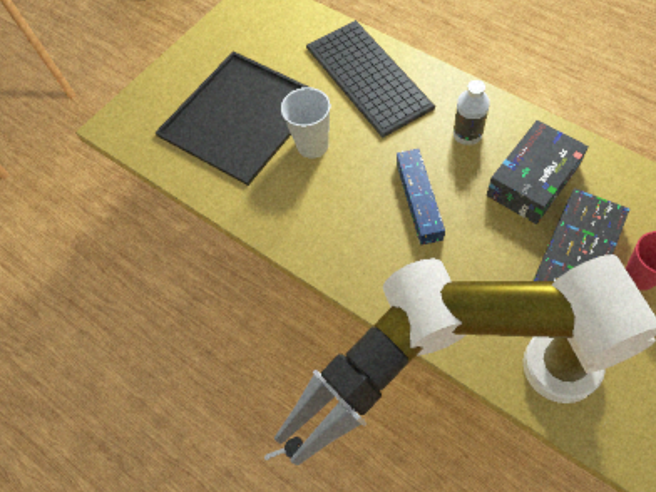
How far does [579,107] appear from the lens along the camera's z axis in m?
1.945

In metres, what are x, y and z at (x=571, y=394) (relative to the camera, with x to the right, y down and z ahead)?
(0.376, 0.228, 0.855)

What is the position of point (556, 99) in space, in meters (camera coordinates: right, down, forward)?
(0.785, -0.500, 1.971)

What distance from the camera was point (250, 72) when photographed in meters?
1.284

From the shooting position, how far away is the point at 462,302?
0.732 m

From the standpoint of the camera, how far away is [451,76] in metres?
1.231

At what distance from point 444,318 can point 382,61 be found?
70.9cm

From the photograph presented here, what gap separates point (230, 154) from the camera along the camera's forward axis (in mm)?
1182

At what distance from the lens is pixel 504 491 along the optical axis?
1392 mm

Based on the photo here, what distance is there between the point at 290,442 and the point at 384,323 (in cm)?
20.3

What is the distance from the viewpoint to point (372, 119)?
1.177 metres

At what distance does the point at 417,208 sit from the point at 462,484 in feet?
2.587

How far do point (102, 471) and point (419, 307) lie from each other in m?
1.172

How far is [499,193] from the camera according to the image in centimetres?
104.7

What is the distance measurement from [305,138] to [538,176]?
0.430 meters

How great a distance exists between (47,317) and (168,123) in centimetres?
87.0

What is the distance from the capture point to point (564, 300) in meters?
0.674

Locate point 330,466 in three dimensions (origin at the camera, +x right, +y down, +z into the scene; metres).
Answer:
(0.007, 0.573, 1.467)
